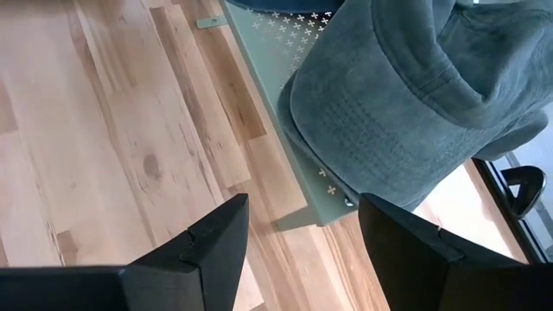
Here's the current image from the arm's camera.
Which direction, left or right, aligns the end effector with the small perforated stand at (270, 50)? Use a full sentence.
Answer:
The small perforated stand at (270, 50) lies to the gripper's left.
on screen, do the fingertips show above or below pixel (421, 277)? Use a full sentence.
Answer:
The fingertips appear above pixel (421, 277) in the 2D image.
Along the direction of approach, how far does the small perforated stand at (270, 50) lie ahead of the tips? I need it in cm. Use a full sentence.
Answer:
The approach-axis offset between the TCP and the small perforated stand at (270, 50) is 17.0 centimeters.
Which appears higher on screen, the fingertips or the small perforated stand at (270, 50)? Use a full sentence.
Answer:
In the image, the small perforated stand at (270, 50) appears higher than the fingertips.
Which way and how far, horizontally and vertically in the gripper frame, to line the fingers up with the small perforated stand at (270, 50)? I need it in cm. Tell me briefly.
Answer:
It's 2.1 centimeters left and 5.5 centimeters up.
